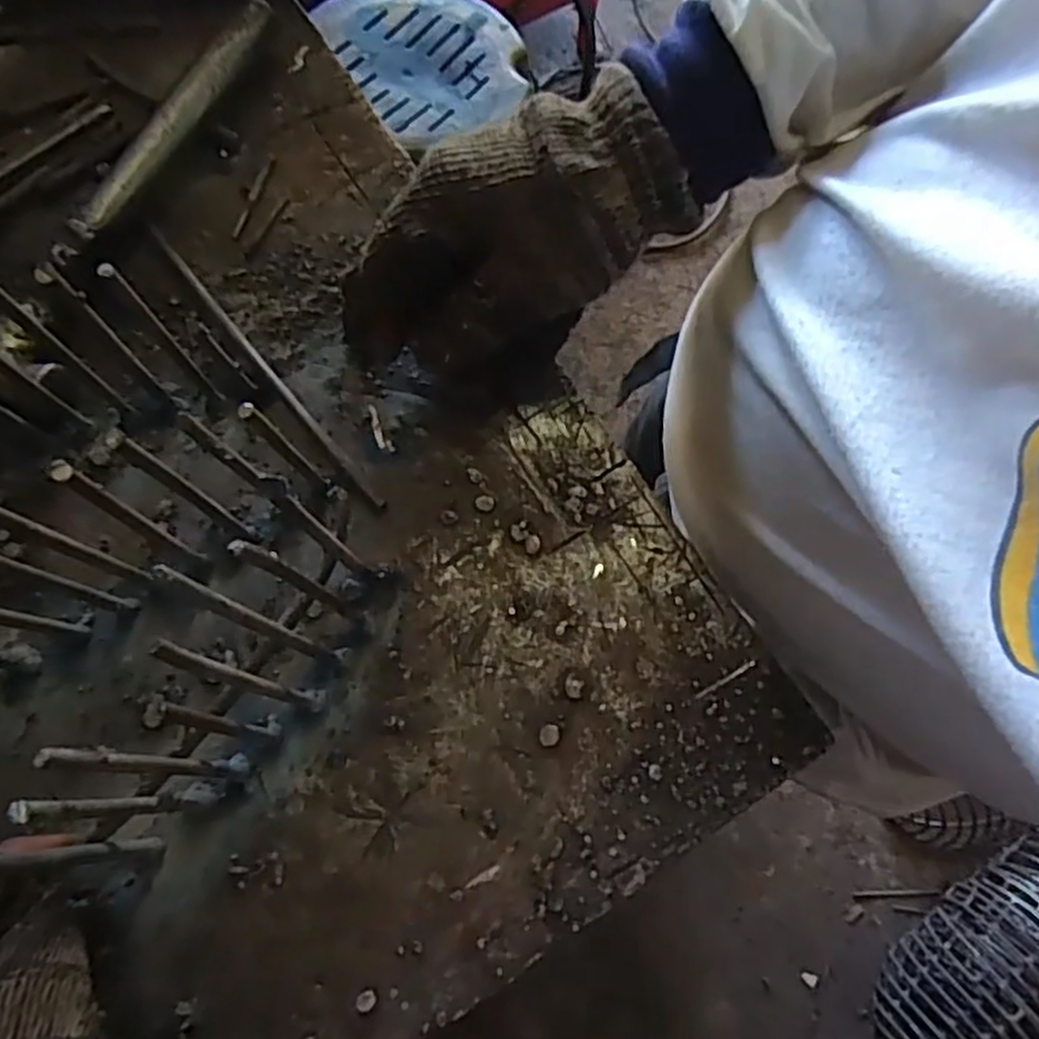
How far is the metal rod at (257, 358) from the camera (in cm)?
35.6
